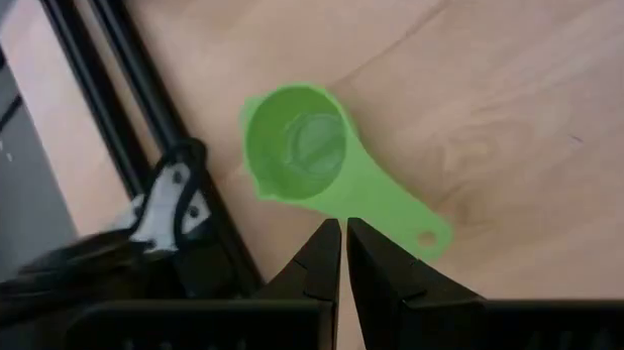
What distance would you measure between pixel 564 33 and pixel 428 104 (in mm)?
73

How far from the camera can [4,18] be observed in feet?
1.13

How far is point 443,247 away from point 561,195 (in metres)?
0.07

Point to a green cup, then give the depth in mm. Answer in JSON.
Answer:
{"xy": [307, 158], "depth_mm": 220}

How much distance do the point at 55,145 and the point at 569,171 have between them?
0.42 metres

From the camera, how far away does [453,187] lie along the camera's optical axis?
0.629ft

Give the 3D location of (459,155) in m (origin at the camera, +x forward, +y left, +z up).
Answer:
(0.189, -0.086, 0.011)

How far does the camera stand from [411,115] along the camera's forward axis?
19.9 cm

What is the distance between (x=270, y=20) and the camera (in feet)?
0.76

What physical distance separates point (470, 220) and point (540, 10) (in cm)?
11.7

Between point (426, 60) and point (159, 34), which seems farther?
point (159, 34)

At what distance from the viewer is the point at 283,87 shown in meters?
0.20

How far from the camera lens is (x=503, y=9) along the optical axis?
0.18 meters

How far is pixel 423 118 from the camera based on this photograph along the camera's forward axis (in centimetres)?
19.6

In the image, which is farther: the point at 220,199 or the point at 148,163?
the point at 148,163

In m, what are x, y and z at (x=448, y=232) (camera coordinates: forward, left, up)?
(0.190, -0.080, -0.034)

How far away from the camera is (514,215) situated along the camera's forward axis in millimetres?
180
